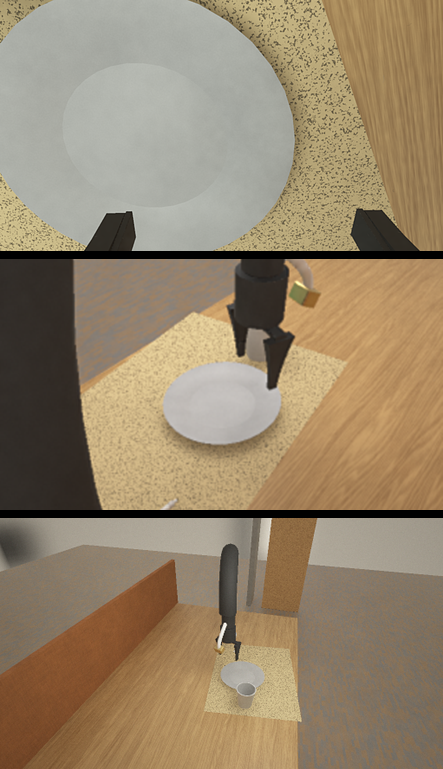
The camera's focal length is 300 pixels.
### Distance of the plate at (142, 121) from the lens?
About 19.6 cm.

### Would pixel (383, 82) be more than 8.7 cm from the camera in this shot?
Yes.

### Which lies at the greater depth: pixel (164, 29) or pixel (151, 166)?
Pixel (151, 166).

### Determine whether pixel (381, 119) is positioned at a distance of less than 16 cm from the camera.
No.

